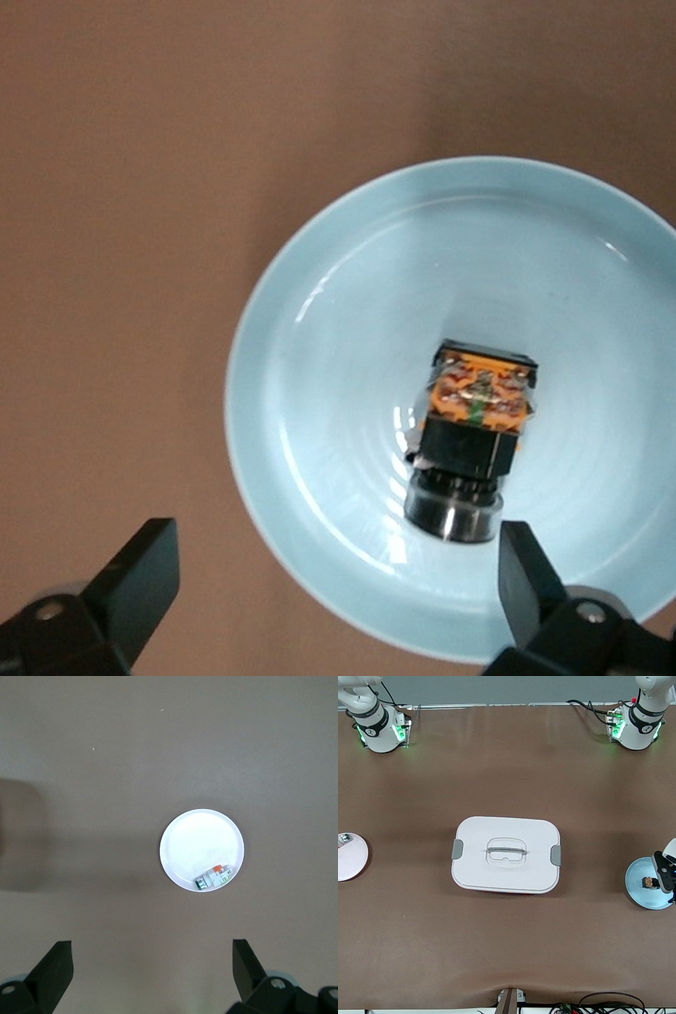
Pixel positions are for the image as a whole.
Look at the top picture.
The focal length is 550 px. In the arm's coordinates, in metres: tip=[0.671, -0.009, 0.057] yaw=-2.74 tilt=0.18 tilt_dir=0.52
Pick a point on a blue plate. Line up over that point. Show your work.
Blue plate: pixel (328, 353)
Going straight down, the gripper lands at: (371, 487)
Offset right in the image ~ -0.014 m
Offset up in the image ~ 0.054 m
Image right, in the arm's axes = (cos(yaw), sin(yaw)) = (cos(-2.74), sin(-2.74)) = (-0.920, -0.391)
Image up, in the arm's axes = (-sin(yaw), cos(yaw)) = (0.391, -0.920)
Move = offset right * image right + offset up * image up = -0.014 * (-0.920, -0.391) + 0.054 * (0.391, -0.920) = (0.034, -0.044) m
New position = tip + move = (0.671, -0.009) + (0.034, -0.044) = (0.705, -0.053) m
Distance to move = sqrt(0.034**2 + (-0.044)**2) = 0.056 m
Lined up before the move (within 0.02 m)? 0.056 >= 0.02, so no
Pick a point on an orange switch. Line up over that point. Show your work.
Orange switch: pixel (475, 430)
Going straight down, the gripper lands at: (371, 487)
Offset right in the image ~ 0.041 m
Offset up in the image ~ 0.032 m
Image right, in the arm's axes = (cos(yaw), sin(yaw)) = (cos(-2.74), sin(-2.74)) = (-0.920, -0.391)
Image up, in the arm's axes = (-sin(yaw), cos(yaw)) = (0.391, -0.920)
Move = offset right * image right + offset up * image up = 0.041 * (-0.920, -0.391) + 0.032 * (0.391, -0.920) = (-0.025, -0.045) m
New position = tip + move = (0.671, -0.009) + (-0.025, -0.045) = (0.646, -0.054) m
Distance to move = sqrt((-0.025)**2 + (-0.045)**2) = 0.051 m
Lined up before the move (within 0.02 m)? 0.051 >= 0.02, so no
